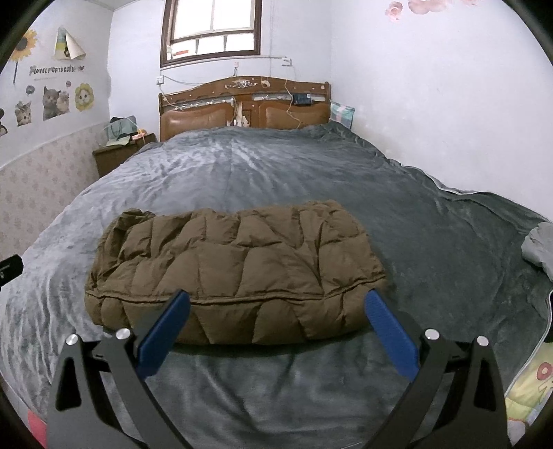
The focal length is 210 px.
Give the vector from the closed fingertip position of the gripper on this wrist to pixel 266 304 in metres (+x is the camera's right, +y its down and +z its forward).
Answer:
(-0.014, 0.055, 0.121)

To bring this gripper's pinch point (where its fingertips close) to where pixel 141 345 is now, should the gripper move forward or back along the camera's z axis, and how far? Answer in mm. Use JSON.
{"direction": "back", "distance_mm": 68}

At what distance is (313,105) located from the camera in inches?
75.98

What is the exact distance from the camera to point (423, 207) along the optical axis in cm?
64.2

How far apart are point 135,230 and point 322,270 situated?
1.190 ft

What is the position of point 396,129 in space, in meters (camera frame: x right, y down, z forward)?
(0.724, -0.609, 1.056)

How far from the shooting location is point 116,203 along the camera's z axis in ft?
2.31

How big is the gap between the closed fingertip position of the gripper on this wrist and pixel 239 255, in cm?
17.6

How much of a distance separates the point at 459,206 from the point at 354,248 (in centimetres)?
66.9

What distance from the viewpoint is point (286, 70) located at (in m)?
1.81

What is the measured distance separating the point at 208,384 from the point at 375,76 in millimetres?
1757

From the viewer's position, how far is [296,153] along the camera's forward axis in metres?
1.22

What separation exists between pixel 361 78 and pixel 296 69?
0.86 m

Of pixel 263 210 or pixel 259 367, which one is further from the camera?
pixel 263 210

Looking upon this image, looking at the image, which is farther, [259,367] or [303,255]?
[303,255]

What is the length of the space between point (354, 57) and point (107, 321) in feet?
7.01

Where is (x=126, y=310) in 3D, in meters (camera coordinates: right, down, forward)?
(-0.227, 0.122, 0.245)

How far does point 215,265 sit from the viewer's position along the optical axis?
280mm

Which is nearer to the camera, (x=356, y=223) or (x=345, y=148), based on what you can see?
(x=356, y=223)

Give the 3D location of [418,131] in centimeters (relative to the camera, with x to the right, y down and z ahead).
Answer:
(75.0, -52.7, 87.4)

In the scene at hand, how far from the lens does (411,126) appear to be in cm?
91.6

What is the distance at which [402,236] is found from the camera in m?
0.51

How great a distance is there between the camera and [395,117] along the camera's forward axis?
1.03 metres

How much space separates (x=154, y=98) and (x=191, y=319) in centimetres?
267.5

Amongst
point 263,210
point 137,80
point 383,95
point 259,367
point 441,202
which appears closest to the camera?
point 259,367

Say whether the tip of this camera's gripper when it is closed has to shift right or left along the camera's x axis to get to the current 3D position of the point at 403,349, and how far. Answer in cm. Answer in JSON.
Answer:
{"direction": "right", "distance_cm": 5.0}

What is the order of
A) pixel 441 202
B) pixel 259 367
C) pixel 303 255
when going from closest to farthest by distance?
pixel 259 367, pixel 303 255, pixel 441 202
